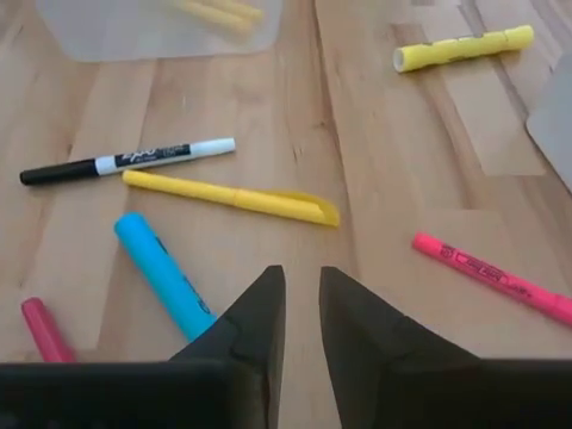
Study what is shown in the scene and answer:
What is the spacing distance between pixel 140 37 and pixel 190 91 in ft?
0.193

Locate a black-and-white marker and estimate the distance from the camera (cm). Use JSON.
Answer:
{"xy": [126, 160], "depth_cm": 24.3}

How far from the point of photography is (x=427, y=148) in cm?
26.9

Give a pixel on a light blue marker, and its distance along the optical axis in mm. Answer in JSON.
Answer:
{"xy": [163, 277], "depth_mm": 194}

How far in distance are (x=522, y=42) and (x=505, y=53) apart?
1.3 cm

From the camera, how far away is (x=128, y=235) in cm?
20.7

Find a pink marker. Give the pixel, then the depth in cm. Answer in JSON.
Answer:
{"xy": [510, 286], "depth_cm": 20.9}

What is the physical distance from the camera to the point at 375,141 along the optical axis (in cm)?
27.1

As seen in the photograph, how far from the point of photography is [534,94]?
30.3 centimetres

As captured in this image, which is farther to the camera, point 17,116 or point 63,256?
point 17,116

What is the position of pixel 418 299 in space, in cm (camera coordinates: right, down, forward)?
(7.1, 4.6, 20.9)

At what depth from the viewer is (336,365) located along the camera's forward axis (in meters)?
0.089

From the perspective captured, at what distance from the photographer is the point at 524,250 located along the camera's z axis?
0.228 m

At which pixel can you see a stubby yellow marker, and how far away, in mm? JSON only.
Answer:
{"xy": [462, 48], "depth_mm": 312}

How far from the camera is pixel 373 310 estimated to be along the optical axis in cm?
7.8

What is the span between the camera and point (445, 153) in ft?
0.877

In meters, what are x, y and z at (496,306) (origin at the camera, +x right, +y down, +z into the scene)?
(0.111, 0.049, 0.208)

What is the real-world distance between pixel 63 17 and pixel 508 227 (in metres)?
0.334

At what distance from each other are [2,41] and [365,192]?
13.04 inches

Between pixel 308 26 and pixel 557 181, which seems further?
pixel 308 26

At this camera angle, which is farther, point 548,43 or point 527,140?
point 548,43
